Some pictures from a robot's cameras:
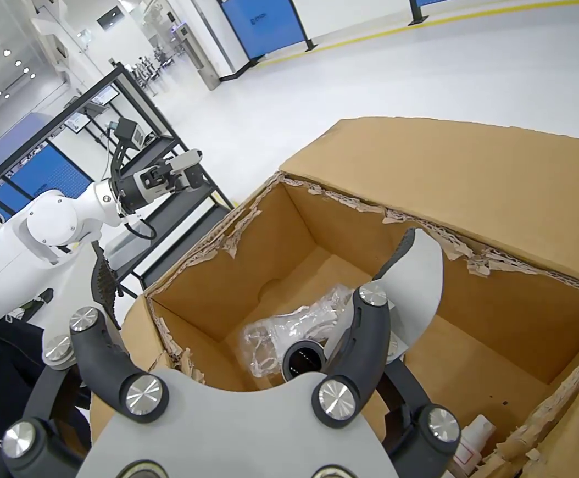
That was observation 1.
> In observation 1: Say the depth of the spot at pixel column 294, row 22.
10.5 feet.
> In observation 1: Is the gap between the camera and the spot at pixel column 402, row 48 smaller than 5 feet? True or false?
False.
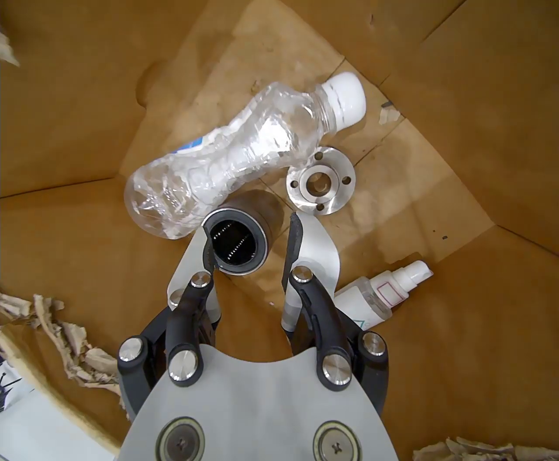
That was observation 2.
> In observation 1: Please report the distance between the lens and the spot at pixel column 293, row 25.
10.6 feet.
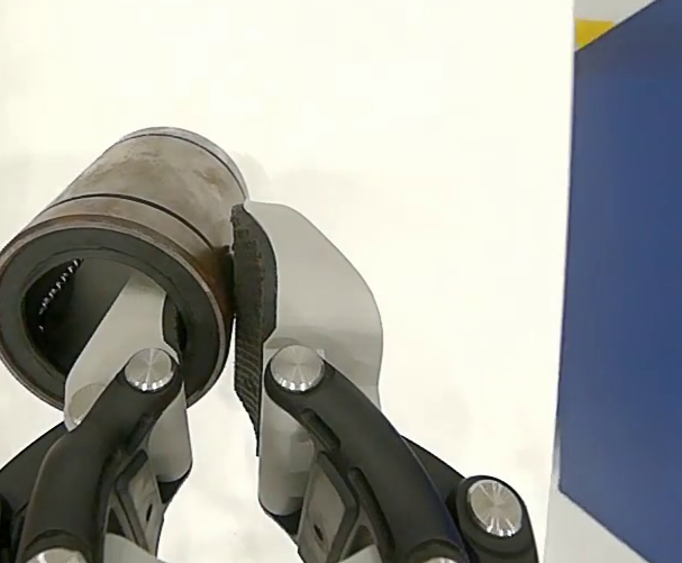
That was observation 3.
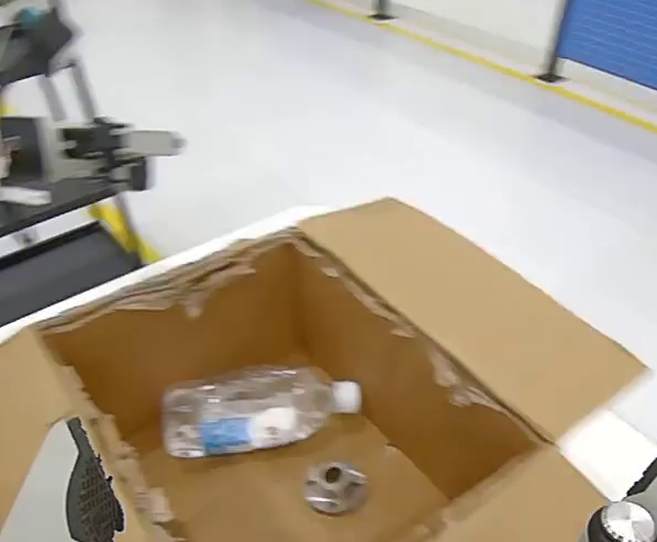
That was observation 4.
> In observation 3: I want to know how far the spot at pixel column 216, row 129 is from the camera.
0.7 feet.
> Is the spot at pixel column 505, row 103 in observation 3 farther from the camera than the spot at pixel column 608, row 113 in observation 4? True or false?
False.
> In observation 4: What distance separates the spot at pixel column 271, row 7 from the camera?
13.4 feet.
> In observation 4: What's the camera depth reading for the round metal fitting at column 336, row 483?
1.5 feet.
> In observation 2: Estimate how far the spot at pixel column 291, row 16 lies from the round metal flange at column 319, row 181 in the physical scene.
0.4 feet.
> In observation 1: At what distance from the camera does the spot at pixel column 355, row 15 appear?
9.0 feet.
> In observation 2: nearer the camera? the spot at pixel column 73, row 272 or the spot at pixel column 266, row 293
The spot at pixel column 73, row 272.
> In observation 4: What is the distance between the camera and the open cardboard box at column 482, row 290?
1.4 feet.
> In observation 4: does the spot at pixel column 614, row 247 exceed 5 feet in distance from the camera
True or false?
True.
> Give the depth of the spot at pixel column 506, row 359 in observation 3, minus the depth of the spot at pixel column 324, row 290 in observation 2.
0.5 feet.
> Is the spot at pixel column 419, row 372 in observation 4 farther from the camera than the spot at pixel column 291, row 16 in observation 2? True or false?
True.
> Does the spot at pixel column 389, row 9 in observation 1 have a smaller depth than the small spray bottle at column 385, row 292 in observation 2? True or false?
False.
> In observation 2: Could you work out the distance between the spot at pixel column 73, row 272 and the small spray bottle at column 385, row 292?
0.8 feet.
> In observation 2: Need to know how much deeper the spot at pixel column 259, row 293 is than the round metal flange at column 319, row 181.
0.2 feet.
